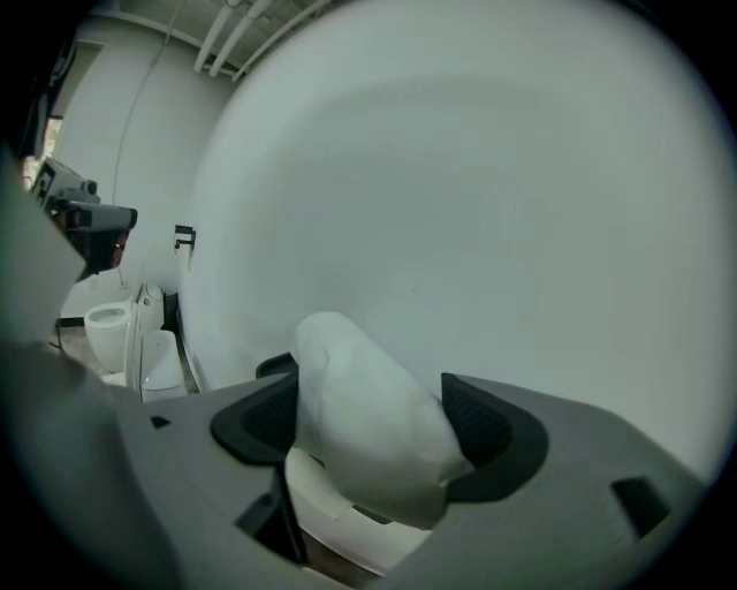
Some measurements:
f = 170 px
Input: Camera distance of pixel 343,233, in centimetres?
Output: Approx. 17.8 centimetres
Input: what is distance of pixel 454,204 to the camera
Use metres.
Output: Approx. 0.127 metres
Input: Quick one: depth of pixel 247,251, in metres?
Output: Approx. 0.285 metres
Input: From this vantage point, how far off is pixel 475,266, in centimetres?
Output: Approx. 12.2 centimetres
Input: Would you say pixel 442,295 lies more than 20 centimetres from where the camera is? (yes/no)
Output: No
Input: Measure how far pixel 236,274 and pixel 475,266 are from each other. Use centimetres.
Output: Approx. 40.6 centimetres
